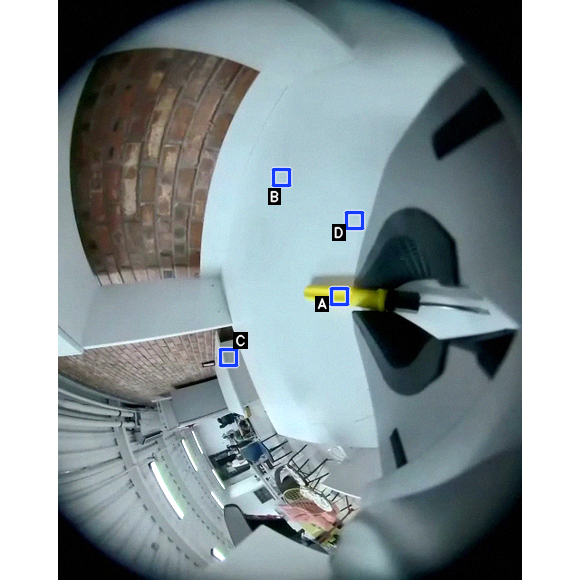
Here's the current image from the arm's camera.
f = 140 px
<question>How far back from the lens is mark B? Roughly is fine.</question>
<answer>~20 cm</answer>
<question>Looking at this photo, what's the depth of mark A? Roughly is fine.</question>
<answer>~12 cm</answer>
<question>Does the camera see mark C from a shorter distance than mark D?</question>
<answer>nope</answer>
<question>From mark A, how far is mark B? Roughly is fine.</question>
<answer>~24 cm</answer>
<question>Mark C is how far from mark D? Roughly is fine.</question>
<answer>~102 cm</answer>
